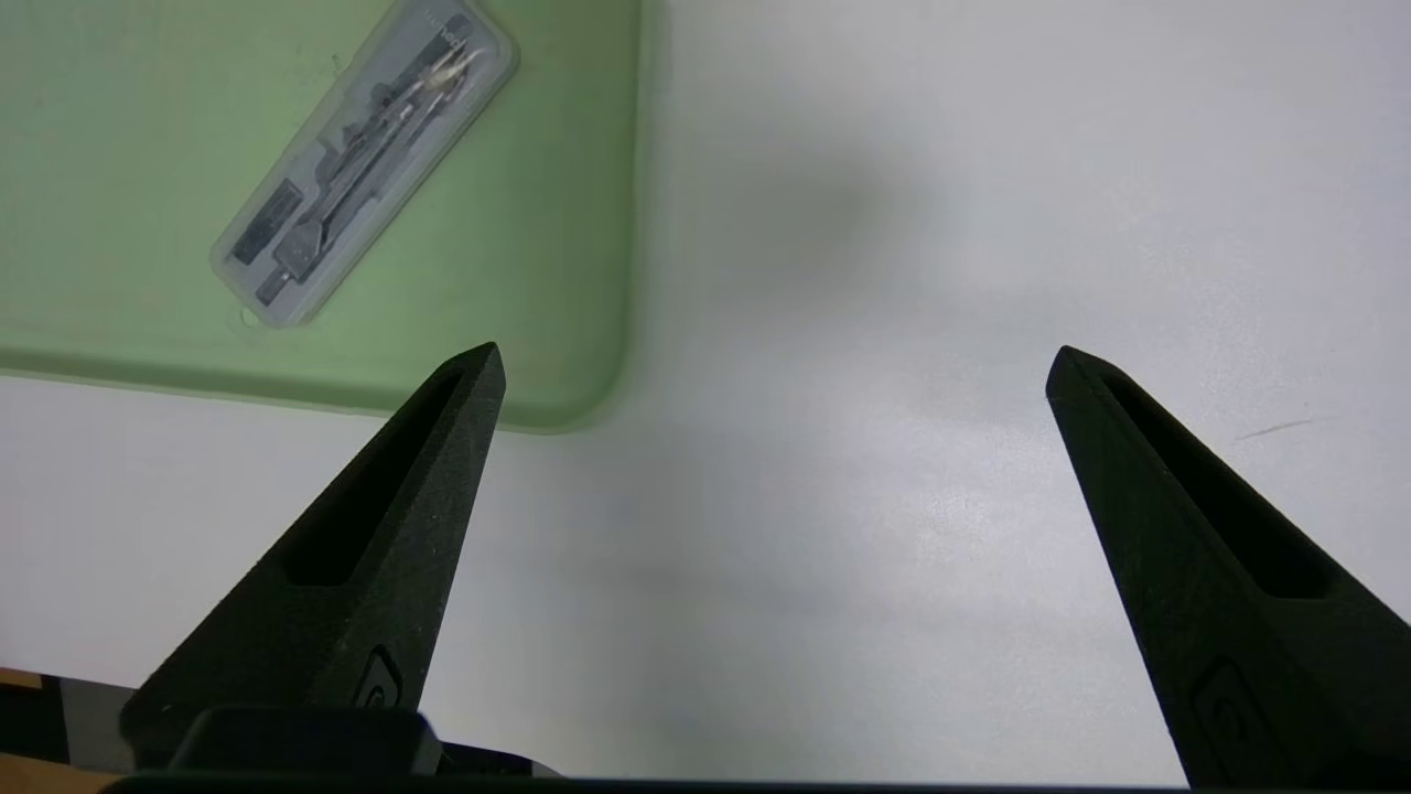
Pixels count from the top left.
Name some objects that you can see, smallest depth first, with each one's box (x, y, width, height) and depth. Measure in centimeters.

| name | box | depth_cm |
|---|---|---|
| clear plastic case | [212, 0, 304, 326] | 21.6 |
| green tray | [0, 0, 640, 431] | 24.6 |

